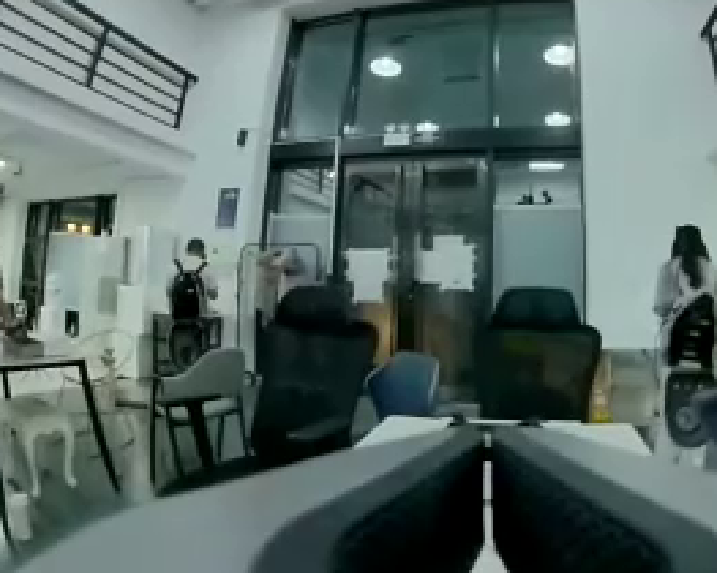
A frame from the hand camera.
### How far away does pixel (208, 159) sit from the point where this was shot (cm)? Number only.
486.9

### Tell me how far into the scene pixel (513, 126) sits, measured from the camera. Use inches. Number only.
147.5

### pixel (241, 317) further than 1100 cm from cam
nope

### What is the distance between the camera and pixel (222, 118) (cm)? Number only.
482.1

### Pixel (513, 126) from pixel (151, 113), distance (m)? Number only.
4.164

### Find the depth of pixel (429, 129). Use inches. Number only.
158.0

